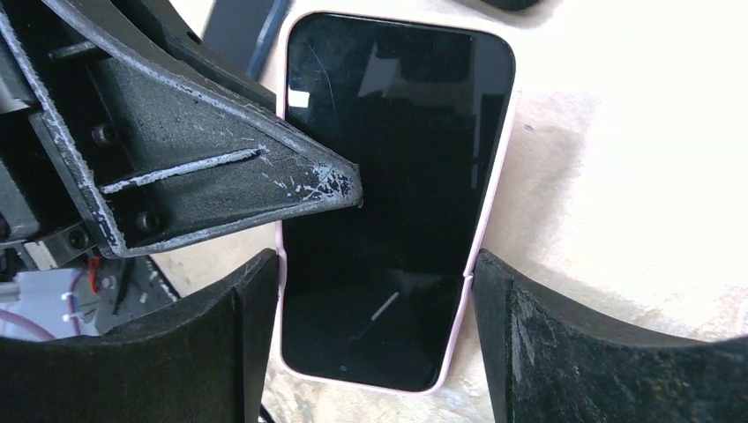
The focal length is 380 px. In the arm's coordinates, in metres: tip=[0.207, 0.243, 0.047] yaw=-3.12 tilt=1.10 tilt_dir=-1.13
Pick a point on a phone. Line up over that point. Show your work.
Phone: pixel (398, 85)
Spot straight below the gripper: (377, 256)
Error right in the picture ≈ 0.026 m
Error up in the picture ≈ 0.054 m
Picture right, in the arm's axes = (cos(yaw), sin(yaw)) = (cos(-3.12), sin(-3.12)) = (-1.000, -0.022)
Picture up, in the arm's axes = (-sin(yaw), cos(yaw)) = (0.022, -1.000)
Move = error right · picture right + error up · picture up = 0.026 · (-1.000, -0.022) + 0.054 · (0.022, -1.000) = (-0.025, -0.055) m
New position = tip + move = (0.207, 0.243) + (-0.025, -0.055) = (0.182, 0.188) m
Distance to move = √((-0.025)² + (-0.055)²) = 0.060 m
Lined up to begin with (within 0.02 m)? 0.060 ≥ 0.02, so no
